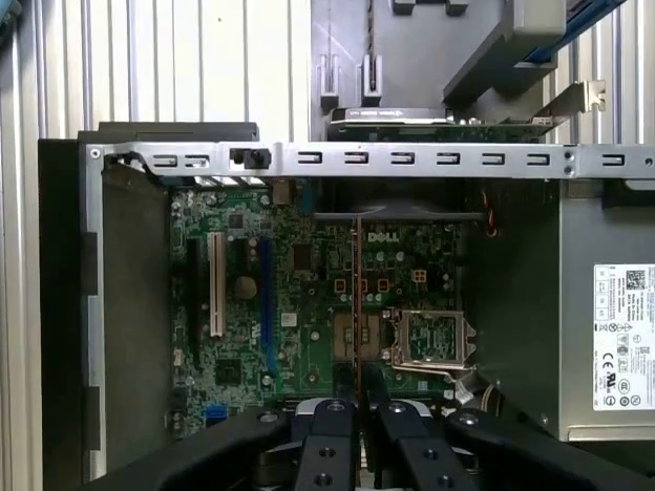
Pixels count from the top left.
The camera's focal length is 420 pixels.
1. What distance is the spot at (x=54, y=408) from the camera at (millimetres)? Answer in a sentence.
The spot at (x=54, y=408) is at a depth of 198 millimetres.
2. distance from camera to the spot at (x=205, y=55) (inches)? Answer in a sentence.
In camera coordinates, the spot at (x=205, y=55) has a depth of 14.4 inches.
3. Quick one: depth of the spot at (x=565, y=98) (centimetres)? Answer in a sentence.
Along the camera's viewing axis, the spot at (x=565, y=98) is 26.8 centimetres out.
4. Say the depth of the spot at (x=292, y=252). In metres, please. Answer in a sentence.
The spot at (x=292, y=252) is at a depth of 0.354 metres.
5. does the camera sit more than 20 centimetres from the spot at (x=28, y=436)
yes
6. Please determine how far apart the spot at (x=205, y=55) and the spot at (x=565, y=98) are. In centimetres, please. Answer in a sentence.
The real-world distance between the spot at (x=205, y=55) and the spot at (x=565, y=98) is approximately 29.0 centimetres.
